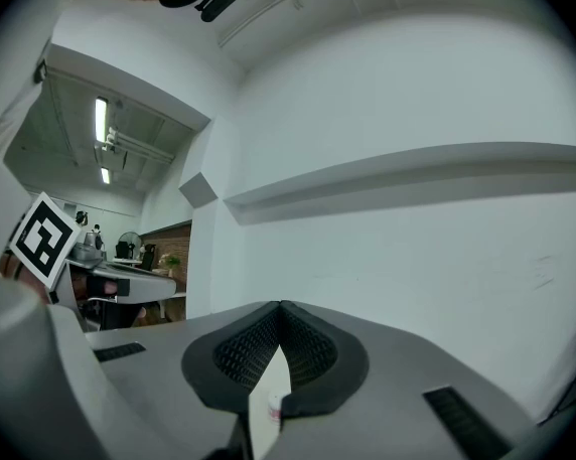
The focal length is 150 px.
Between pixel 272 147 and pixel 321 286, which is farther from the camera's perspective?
pixel 272 147

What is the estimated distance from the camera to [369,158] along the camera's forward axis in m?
0.491

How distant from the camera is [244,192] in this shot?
2.749 ft

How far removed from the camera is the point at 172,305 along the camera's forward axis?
167.6 centimetres

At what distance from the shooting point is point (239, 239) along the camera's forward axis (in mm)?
1031

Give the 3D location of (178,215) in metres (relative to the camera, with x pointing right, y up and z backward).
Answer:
(-1.273, 0.164, -1.533)

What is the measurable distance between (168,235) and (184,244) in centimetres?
79.7

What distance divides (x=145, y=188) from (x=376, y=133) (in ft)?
20.529

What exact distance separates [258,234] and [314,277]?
17.38 inches

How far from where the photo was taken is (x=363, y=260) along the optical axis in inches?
23.52

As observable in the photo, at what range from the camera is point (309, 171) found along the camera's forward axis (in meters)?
0.616

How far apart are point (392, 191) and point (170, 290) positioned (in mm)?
752

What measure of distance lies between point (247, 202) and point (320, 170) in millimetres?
593

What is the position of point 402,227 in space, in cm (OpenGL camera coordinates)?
(45.4, 0.7, -53.1)

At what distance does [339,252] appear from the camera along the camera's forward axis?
657mm

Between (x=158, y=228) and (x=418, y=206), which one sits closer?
(x=418, y=206)

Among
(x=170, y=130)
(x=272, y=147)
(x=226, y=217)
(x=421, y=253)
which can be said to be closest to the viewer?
(x=421, y=253)

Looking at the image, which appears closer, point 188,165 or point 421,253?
point 421,253

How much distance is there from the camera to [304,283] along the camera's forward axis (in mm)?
720

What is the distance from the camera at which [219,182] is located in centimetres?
93.9

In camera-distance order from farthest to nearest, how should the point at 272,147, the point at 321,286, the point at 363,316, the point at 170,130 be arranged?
the point at 170,130, the point at 272,147, the point at 321,286, the point at 363,316

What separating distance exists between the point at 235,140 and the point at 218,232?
704 millimetres

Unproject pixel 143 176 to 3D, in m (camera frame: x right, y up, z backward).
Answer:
(-4.273, 1.593, -3.305)
